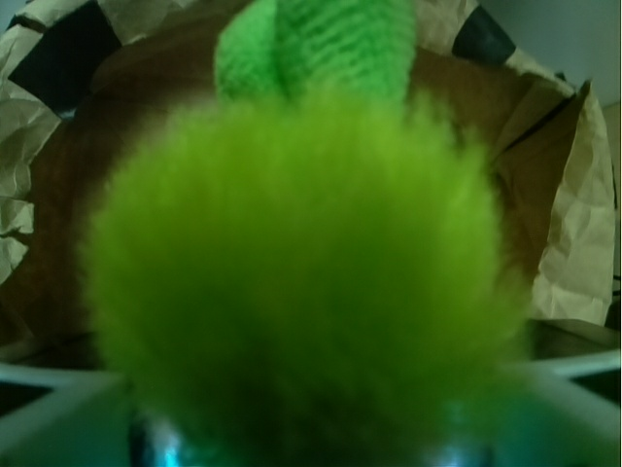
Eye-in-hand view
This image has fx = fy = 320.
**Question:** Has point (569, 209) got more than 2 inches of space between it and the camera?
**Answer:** Yes

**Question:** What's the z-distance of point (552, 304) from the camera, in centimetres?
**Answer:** 10.8

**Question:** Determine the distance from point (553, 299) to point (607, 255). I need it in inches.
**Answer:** 0.9

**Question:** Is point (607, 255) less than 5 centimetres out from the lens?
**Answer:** No

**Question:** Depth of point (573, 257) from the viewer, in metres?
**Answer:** 0.102

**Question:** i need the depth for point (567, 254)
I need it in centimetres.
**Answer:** 10.3

